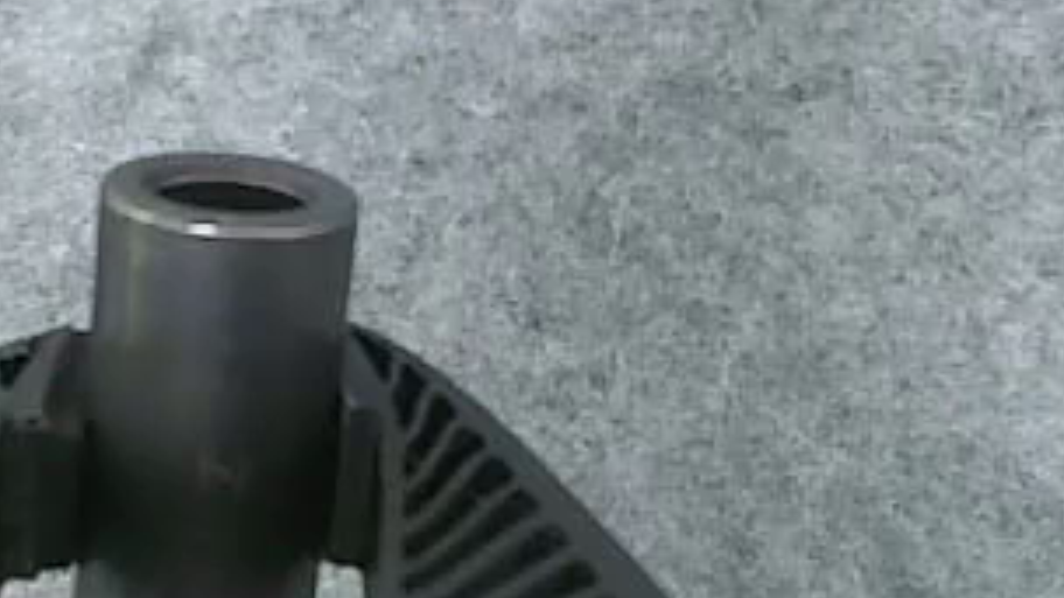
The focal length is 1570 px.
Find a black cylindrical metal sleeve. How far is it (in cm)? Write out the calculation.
Location: (222, 253)
Opposite edges: (85, 410), (333, 431)
Span in pixels = √((333 - 85)² + (431 - 410)²) = 249 px
True span ≈ 1.9 cm
Depth = focal length × true span / span in pixels = 1570 × 1.9 / 249 = 12.0 cm
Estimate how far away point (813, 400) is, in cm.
23.7
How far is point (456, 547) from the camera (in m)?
0.10
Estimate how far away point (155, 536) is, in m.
0.12
